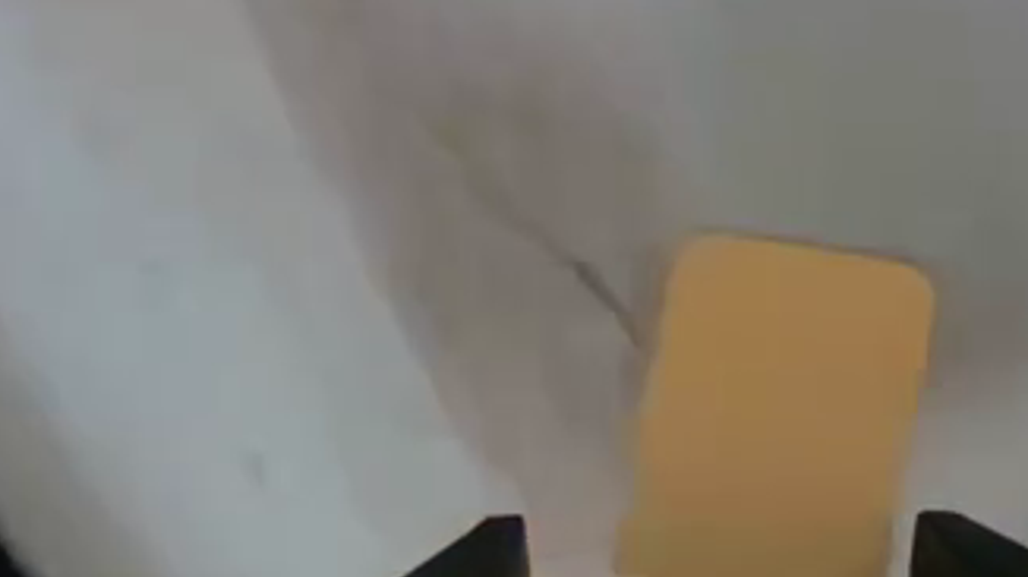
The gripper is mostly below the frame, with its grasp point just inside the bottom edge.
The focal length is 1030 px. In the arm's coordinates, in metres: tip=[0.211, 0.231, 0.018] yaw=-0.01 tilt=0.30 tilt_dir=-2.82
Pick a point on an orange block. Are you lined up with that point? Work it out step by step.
Orange block: pixel (780, 427)
Going straight down, the gripper lands at: (742, 500)
Offset right in the image ≈ 0.004 m
Offset up in the image ≈ 0.007 m
Image right, in the arm's axes = (cos(yaw), sin(yaw)) = (cos(-0.01), sin(-0.01)) = (1.000, -0.010)
Image up, in the arm's axes = (-sin(yaw), cos(yaw)) = (0.010, 1.000)
Move = offset right · image right + offset up · image up = 0.004 · (1.000, -0.010) + 0.007 · (0.010, 1.000) = (0.004, 0.007) m
Goal = tip + move = (0.211, 0.231) + (0.004, 0.007) = (0.215, 0.238) m
Length of the move = √(0.004² + 0.007²) = 0.008 m
Lined up (within 0.02 m)? 0.008 < 0.02, so yes
